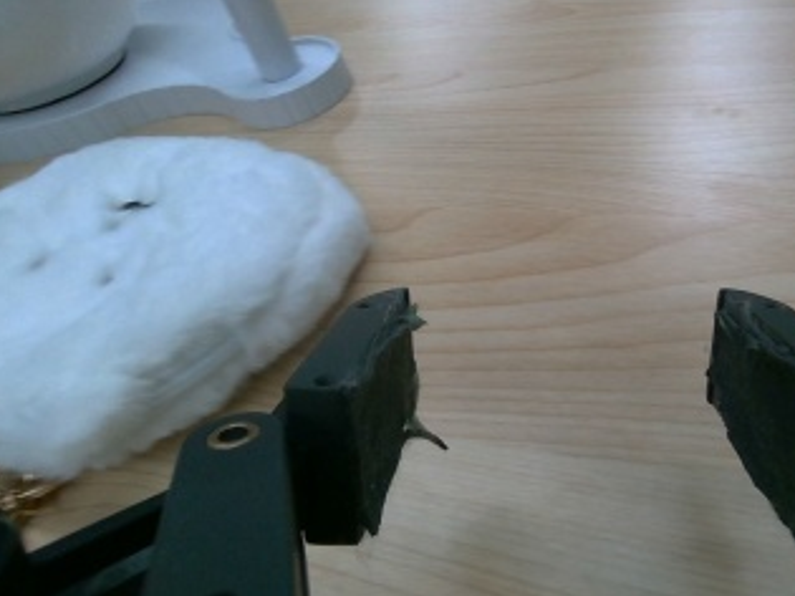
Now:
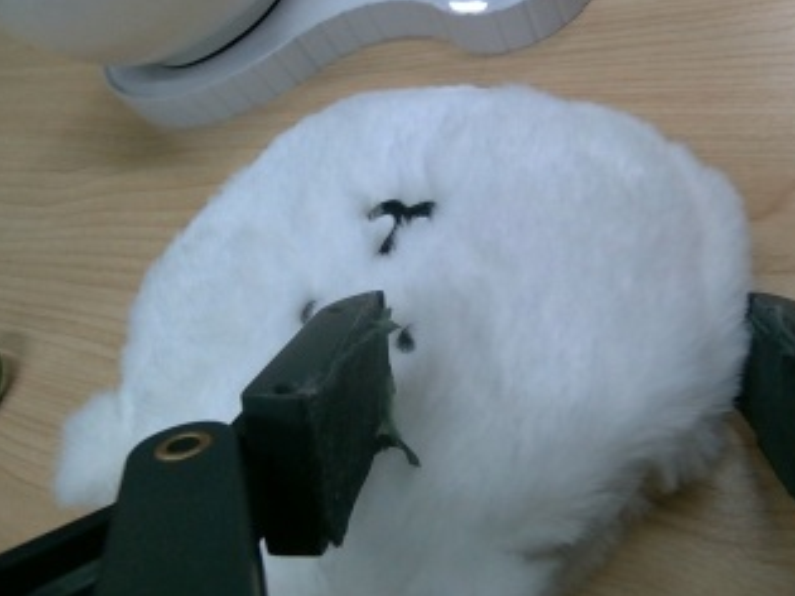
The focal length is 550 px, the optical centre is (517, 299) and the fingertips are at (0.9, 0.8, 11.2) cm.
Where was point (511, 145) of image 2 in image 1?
[215, 165]
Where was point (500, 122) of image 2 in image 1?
[214, 153]
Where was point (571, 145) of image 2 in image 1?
[253, 166]
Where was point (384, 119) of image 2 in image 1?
[142, 151]
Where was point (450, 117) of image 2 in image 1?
[184, 150]
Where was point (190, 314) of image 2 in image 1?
out of view
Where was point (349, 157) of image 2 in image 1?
[108, 171]
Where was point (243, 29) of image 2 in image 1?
[73, 90]
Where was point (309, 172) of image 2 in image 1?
[73, 179]
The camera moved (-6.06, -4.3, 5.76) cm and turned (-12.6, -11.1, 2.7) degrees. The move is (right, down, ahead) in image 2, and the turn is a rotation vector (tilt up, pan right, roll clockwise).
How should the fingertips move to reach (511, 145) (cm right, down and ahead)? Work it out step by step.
Same point in image 1: (215, 165)
Lens distortion: small
Without the rotation = (215, 165) rotated by (12.6, 11.1, -2.7) degrees = (317, 58)
Shift in x = 317 - 511 = -194 px
Pixels from centre = 317 - 517 = -200 px
Depth = (focal length · move right - pixels from centre · move ahead) / shift = (550 · (-6.06) - (-200) · 5.76) / (-194) = (-3333 - (-1152)) / (-194) = -2181 / (-194) = 11.2 cm
Right of the camera = (x - centre x) · depth / focal length = (511 - 517) · 11.2 / 550 = -0.1 cm
Down from the camera = (y - centre y) · depth / focal length = (145 - 299) · 11.2 / 550 = -3.1 cm
Offset = (right, down, depth) - fingertips = (-0.1, -3.1, 11.2) - (0.9, 0.8, 11.2) = (-1.0, -3.9, 0.0) cm
Between the fingers? no
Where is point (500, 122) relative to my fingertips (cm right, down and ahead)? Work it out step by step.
Same point in image 1: (214, 153)
Lens distortion: small
Without the rotation = (214, 153) rotated by (12.6, 11.1, -2.7) degrees = (314, 45)
Shift in x = 314 - 500 = -186 px
Pixels from centre = 314 - 517 = -203 px
Depth = (focal length · move right - pixels from centre · move ahead) / shift = (550 · (-6.06) - (-203) · 5.76) / (-186) = (-3333 - (-1169.28)) / (-186) = -2163.72 / (-186) = 11.6 cm
Right of the camera = (x - centre x) · depth / focal length = (500 - 517) · 11.6 / 550 = -0.4 cm
Down from the camera = (y - centre y) · depth / focal length = (122 - 299) · 11.6 / 550 = -3.7 cm
Offset = (right, down, depth) - fingertips = (-0.4, -3.7, 11.6) - (0.9, 0.8, 11.2) = (-1.3, -4.5, 0.4) cm
Between the fingers? no
